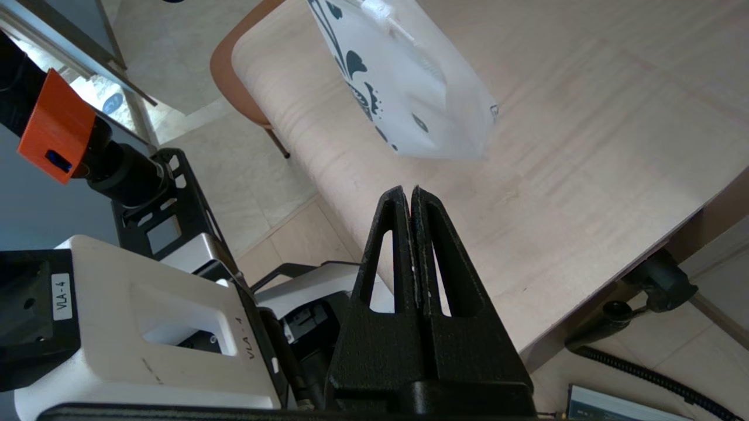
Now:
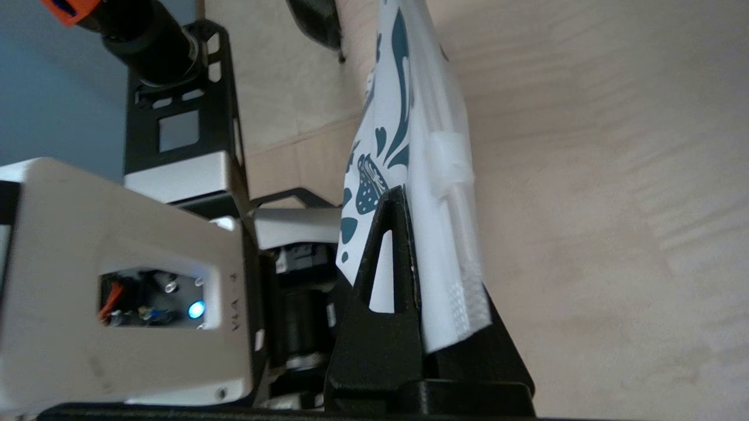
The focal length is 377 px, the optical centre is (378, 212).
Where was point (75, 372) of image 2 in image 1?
[134, 366]
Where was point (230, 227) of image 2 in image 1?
[226, 284]
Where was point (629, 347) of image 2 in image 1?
[472, 193]
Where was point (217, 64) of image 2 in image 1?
[181, 176]
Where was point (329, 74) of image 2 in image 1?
[280, 171]
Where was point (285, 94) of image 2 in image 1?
[249, 200]
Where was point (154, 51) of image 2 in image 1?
[129, 178]
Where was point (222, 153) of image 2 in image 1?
[203, 234]
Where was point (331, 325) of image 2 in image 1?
hidden
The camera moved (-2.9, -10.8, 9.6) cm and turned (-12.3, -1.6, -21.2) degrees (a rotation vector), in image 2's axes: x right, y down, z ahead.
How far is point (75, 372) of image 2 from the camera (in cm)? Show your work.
Same point in image 1: (134, 366)
Lens distortion: small
Without the rotation = (134, 366) rotated by (12.3, 1.6, 21.2) degrees = (134, 189)
Disparity in y = 189 - 372 = -183 px
Pixels from centre = 189 - 212 = -23 px
Depth = (focal length · move down - pixels from centre · move ahead) / disparity = (377 · (-10.8) - (-23) · 9.6) / (-183) = (-4071.6 - (-220.8)) / (-183) = -3850.8 / (-183) = 21.0 cm
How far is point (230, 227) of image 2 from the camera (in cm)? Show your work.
Same point in image 1: (226, 284)
Lens distortion: small
Without the rotation = (226, 284) rotated by (12.3, 1.6, 21.2) degrees = (237, 147)
Disparity in y = 147 - 227 = -80 px
Pixels from centre = 147 - 212 = -65 px
Depth = (focal length · move down - pixels from centre · move ahead) / disparity = (377 · (-10.8) - (-65) · 9.6) / (-80) = (-4071.6 - (-624)) / (-80) = -3447.6 / (-80) = 43.1 cm
